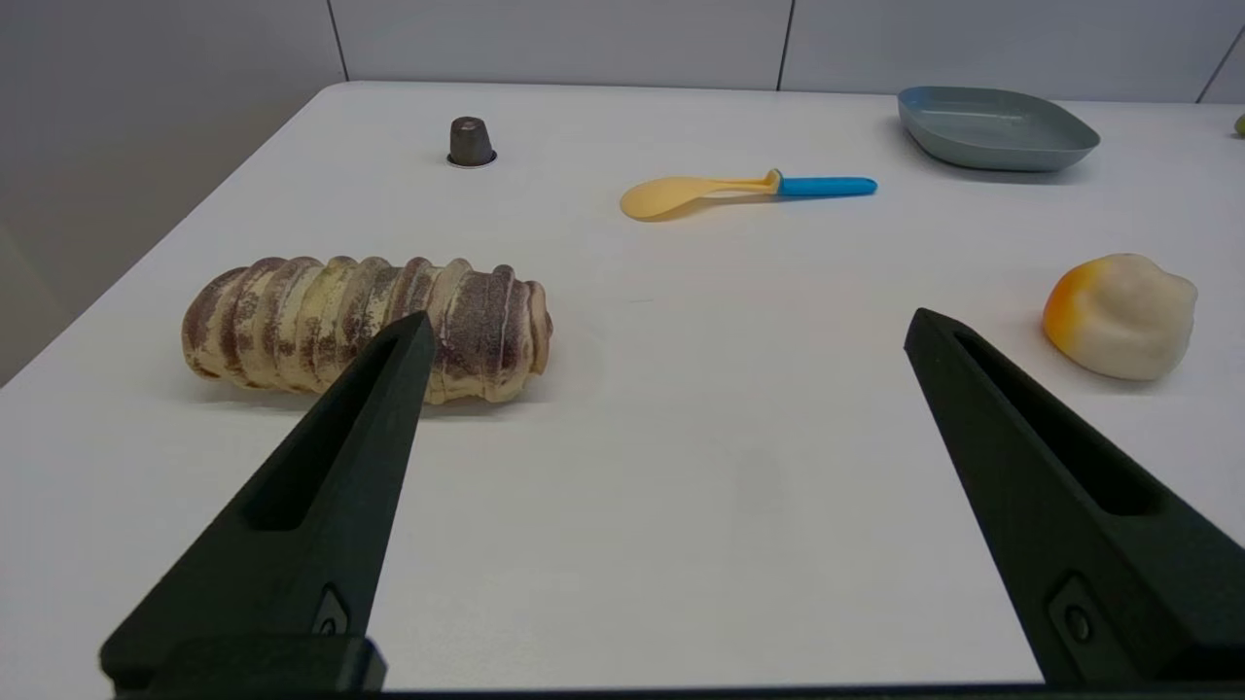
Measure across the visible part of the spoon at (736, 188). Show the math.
True size ~ 15.5 cm
Edge pixels: (619, 202), (846, 176)
Apparent size = sqrt((846 - 619)**2 + (202 - 176)**2) = 228 px
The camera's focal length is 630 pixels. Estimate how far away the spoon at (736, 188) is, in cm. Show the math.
Distance from the camera = focal length * true size / apparent size = 630 * 15.5 / 228 = 42.8 cm
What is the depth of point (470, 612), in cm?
19.7
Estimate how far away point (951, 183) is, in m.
0.444
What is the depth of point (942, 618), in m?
0.199
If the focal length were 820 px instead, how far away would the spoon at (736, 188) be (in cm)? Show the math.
Distance from the camera = focal length * true size / apparent size = 820 * 15.5 / 228 = 55.7 cm
